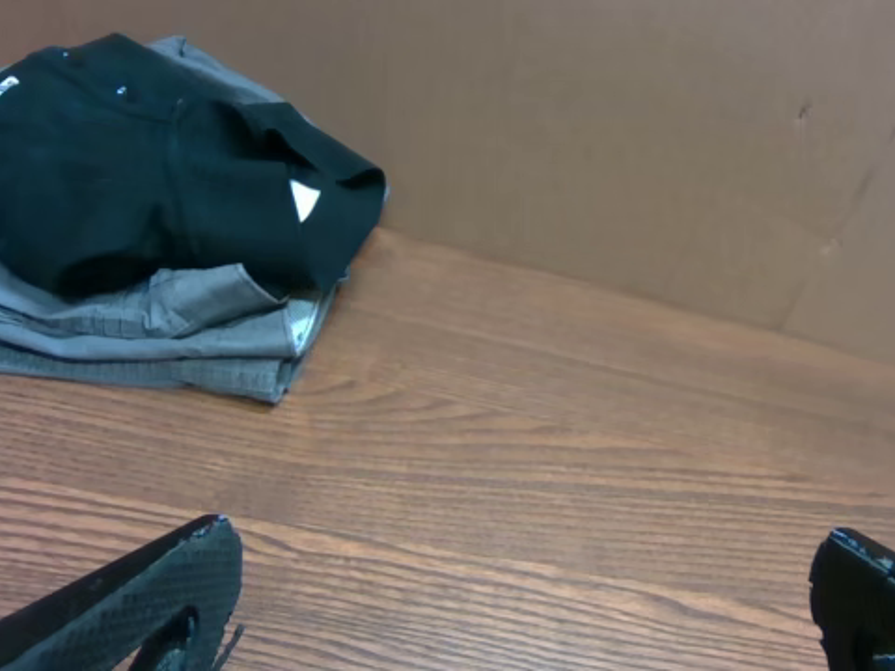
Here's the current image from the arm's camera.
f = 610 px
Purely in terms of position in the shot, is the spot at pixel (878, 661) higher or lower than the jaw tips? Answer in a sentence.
The spot at pixel (878, 661) is lower in the shot.
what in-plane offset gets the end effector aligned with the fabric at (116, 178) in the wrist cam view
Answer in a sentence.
In the plane perpendicular to the gripper's axis, the tool must move to align with the fabric at (116, 178) by 226 mm left and 6 mm up.
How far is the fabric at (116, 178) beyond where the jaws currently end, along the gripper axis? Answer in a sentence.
Along where the gripper points, the separation between its tips and the fabric at (116, 178) is 260 mm.
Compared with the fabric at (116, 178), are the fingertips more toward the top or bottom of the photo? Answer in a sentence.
The fingertips are closer to the bottom edge than the fabric at (116, 178).
